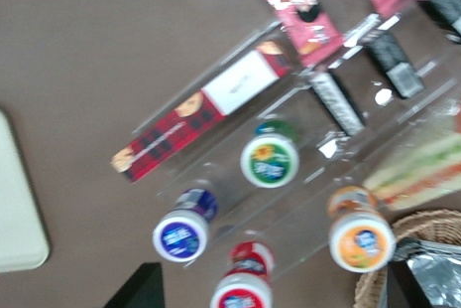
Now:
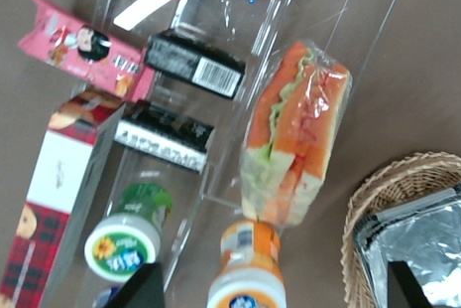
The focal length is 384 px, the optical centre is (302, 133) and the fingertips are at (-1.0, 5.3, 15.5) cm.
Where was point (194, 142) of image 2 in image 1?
[358, 114]
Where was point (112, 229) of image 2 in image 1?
[278, 142]
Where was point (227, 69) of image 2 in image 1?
[415, 78]
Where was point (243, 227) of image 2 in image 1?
[360, 191]
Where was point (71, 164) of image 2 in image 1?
[252, 82]
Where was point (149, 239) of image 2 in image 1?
[296, 164]
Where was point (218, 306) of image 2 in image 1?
[350, 231]
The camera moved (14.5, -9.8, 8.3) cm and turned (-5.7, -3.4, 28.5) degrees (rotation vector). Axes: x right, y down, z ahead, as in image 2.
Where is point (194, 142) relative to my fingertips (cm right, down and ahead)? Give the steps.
Match in image 1: (358, 114)
Lens distortion: small
Corrected for the turn = (358, 114) rotated by (5.7, 3.4, -28.5) degrees = (356, 46)
Shift in x = 356 - 194 = 162 px
Pixels from centre = 356 - 302 = 54 px
Depth = (focal length * move right - pixels from centre * move ahead) / shift = (384 * 14.5 - 54 * 8.3) / 162 = (5568 - 448.2) / 162 = 5119.8 / 162 = 31.6 cm
Right of the camera = (x - centre x) * depth / focal length = (194 - 302) * 31.6 / 384 = -8.9 cm
Down from the camera = (y - centre y) * depth / focal length = (142 - 133) * 31.6 / 384 = 0.7 cm
From the fingertips = (right, down, depth) - fingertips = (-8.9, 0.7, 31.6) - (-1.0, 5.3, 15.5) = (-7.9, -4.6, 16.1) cm
Between the fingers? no
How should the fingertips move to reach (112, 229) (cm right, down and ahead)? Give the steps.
Match in image 1: (278, 142)
Lens distortion: small
Corrected for the turn = (278, 142) rotated by (5.7, 3.4, -28.5) degrees = (298, 110)
Shift in x = 298 - 112 = 186 px
Pixels from centre = 298 - 302 = -4 px
Depth = (focal length * move right - pixels from centre * move ahead) / shift = (384 * 14.5 - (-4) * 8.3) / 186 = (5568 - (-33.2)) / 186 = 5601.2 / 186 = 30.1 cm
Right of the camera ≈ -15.1 cm
Down from the camera ≈ 7.5 cm
From the fingertips = (right, down, depth) - fingertips = (-15.1, 7.5, 30.1) - (-1.0, 5.3, 15.5) = (-14.1, 2.2, 14.6) cm
Between the fingers? no
